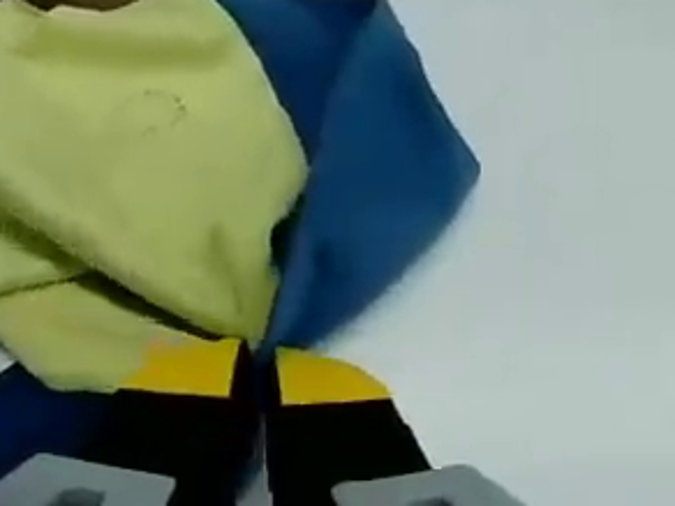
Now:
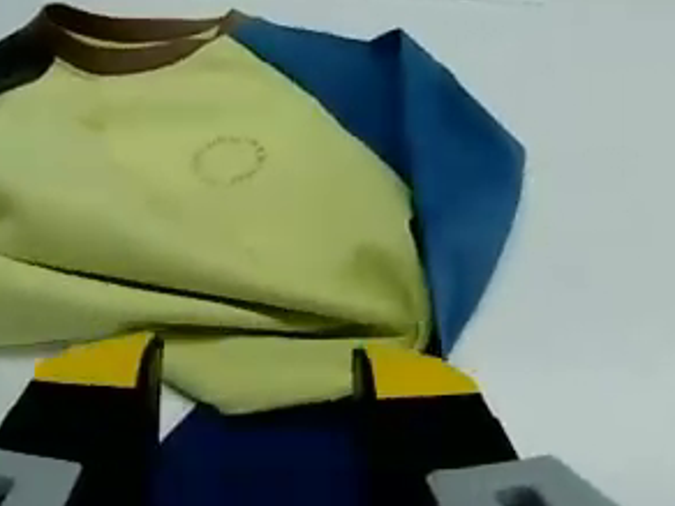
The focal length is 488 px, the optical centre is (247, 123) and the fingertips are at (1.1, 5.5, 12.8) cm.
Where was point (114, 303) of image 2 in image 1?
out of view
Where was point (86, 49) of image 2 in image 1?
out of view
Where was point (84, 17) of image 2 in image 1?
out of view
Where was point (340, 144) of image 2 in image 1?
[261, 107]
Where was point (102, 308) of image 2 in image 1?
out of view
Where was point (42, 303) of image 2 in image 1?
out of view
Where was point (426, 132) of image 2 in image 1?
[359, 102]
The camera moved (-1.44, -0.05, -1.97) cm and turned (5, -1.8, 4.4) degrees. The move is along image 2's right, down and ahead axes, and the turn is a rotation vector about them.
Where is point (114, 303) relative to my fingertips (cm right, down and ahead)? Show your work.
Same point in image 1: out of view, so can't triangulate
Depth by eye ~ 15.2 cm
Right of the camera ~ -4.5 cm
Down from the camera ~ 6.1 cm
From the fingertips = (right, down, depth) - fingertips = (-4.5, 6.1, 15.2) - (1.1, 5.5, 12.8) = (-5.6, 0.6, 2.4) cm
Would the fingertips close on that exact spot? no
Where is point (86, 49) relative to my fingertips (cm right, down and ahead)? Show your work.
Same point in image 1: out of view, so can't triangulate
Depth by eye ~ 30.6 cm
Right of the camera ~ -10.5 cm
Down from the camera ~ -4.9 cm
From the fingertips = (right, down, depth) - fingertips = (-10.5, -4.9, 30.6) - (1.1, 5.5, 12.8) = (-11.6, -10.4, 17.8) cm
Would the fingertips close on that exact spot? no
